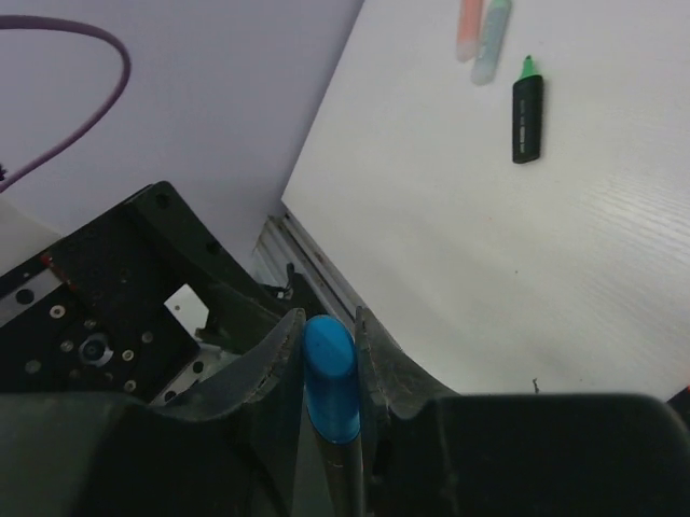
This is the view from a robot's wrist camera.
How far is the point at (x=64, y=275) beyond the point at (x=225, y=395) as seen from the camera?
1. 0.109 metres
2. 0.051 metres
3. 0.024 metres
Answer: 1
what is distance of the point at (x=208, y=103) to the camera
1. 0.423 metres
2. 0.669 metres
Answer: 2
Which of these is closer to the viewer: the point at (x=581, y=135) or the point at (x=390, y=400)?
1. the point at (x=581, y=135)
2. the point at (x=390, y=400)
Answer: 2
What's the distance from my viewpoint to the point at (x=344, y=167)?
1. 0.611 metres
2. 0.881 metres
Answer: 1
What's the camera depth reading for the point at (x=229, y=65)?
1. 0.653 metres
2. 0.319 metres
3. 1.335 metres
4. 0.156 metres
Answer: 1
